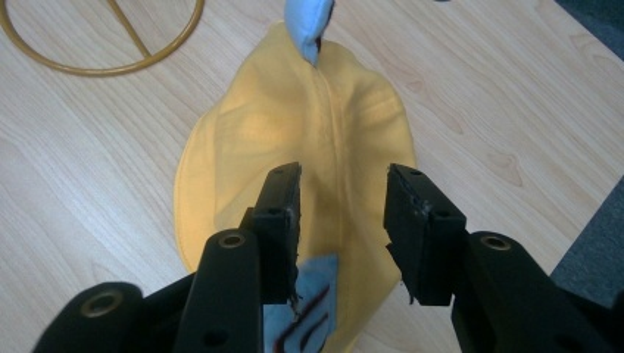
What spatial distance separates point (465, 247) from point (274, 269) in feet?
0.148

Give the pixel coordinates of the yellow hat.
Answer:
[324, 138]

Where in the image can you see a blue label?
[312, 299]

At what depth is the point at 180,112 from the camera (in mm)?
252

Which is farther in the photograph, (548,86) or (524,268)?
(548,86)

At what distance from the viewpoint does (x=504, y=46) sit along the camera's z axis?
30.6 centimetres

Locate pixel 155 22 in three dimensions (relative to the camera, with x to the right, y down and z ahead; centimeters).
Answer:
(-13.0, -13.0, 26.6)

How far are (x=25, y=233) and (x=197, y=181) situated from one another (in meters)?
0.121

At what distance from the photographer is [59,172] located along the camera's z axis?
23.1cm

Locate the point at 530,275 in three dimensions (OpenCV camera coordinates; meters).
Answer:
(0.042, 0.019, 0.060)

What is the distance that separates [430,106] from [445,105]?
0.014 m

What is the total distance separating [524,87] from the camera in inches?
11.74

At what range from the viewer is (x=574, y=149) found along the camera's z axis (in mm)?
289

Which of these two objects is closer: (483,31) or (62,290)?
(62,290)

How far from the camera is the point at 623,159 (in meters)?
0.293

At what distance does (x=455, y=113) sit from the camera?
0.928ft

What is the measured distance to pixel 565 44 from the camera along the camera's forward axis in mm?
316

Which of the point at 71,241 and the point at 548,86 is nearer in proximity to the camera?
the point at 71,241

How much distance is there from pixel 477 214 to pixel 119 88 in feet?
1.006

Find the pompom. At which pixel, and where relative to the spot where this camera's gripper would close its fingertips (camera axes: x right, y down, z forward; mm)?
(309, 18), offset (-9, -58, -13)
